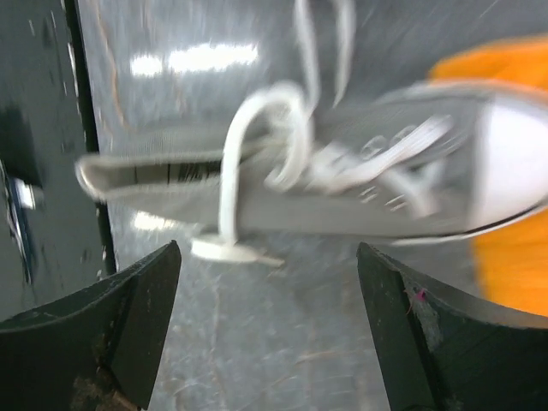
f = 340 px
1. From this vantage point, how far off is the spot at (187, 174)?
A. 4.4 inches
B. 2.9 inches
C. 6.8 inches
C.
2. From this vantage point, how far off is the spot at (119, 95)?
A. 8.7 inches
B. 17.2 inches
A.
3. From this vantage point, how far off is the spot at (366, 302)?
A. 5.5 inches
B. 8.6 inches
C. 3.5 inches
A.
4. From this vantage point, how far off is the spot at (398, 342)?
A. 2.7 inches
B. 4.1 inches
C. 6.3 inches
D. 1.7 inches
B.
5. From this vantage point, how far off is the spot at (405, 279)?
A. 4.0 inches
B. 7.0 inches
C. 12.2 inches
A.
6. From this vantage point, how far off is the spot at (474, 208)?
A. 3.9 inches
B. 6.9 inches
B.
